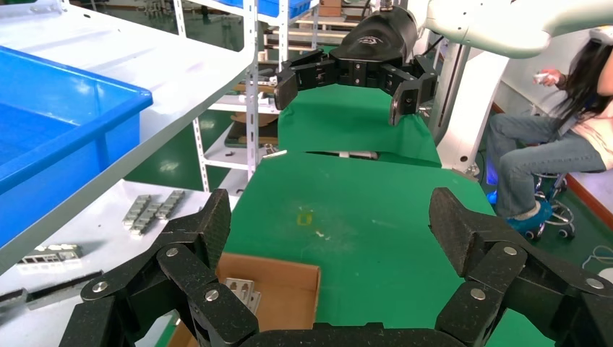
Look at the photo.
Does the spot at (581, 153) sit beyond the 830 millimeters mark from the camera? Yes
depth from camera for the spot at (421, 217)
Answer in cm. 71.2 centimeters
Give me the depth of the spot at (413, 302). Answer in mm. 532 millimeters
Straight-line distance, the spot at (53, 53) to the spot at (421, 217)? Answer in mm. 773 millimeters
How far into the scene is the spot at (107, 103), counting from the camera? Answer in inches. 13.9 inches
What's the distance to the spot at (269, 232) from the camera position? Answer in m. 0.652 meters
